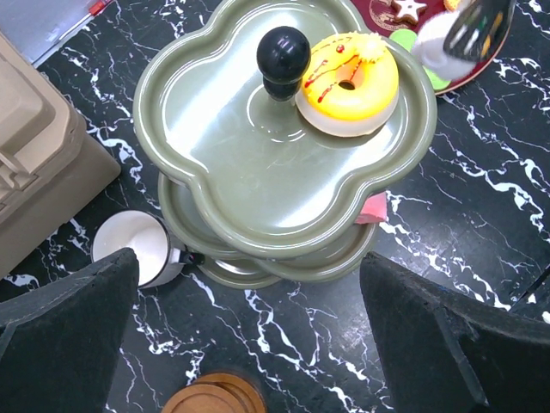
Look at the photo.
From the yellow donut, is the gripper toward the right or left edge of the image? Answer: Left
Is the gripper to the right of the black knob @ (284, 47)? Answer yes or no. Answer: No
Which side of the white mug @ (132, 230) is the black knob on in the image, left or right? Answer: Right
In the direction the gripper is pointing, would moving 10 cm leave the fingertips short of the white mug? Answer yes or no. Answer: Yes
